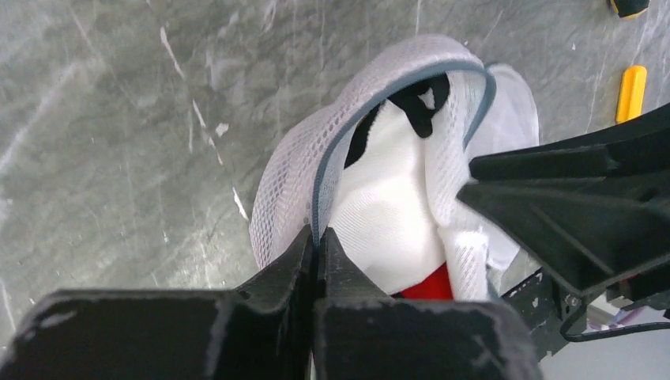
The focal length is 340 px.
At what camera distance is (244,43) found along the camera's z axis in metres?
0.206

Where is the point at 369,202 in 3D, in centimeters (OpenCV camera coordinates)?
(2.0, 0.6, 19.2)

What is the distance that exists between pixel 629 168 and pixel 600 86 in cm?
24.6

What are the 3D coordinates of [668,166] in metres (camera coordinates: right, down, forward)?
(0.157, -0.012, 0.158)

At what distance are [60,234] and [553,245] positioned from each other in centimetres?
26.8

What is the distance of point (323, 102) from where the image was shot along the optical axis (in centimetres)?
23.3

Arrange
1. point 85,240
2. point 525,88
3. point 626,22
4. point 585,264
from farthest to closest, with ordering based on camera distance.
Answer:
1. point 626,22
2. point 525,88
3. point 85,240
4. point 585,264

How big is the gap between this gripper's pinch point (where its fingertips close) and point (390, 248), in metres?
0.068

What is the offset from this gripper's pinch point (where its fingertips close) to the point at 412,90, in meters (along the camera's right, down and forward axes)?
(0.044, -0.067, 0.016)

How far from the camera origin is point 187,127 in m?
0.203

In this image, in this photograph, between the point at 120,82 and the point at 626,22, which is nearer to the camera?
the point at 120,82

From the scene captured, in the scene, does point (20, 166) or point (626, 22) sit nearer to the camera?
point (20, 166)

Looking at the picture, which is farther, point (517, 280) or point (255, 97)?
point (517, 280)

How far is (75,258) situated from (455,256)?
0.727 ft

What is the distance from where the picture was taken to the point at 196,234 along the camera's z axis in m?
0.218

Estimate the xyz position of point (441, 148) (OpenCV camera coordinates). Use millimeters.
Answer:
(55, -23, 176)

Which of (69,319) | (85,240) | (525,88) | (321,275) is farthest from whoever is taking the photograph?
(525,88)

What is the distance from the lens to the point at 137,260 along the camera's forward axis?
0.678 ft

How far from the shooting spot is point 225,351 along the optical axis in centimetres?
3.3

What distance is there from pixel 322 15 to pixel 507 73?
148 mm

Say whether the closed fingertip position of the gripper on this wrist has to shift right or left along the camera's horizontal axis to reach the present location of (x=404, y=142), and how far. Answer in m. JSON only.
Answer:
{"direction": "right", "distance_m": 0.044}

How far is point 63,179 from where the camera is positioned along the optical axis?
18.3 cm

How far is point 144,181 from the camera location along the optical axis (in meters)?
0.199

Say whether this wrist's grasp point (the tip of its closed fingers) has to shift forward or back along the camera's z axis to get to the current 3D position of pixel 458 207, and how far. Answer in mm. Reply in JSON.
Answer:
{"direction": "forward", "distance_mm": 47}

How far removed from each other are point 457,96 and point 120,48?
0.178 m

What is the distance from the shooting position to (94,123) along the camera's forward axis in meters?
0.184

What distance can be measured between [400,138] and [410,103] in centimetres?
2.1
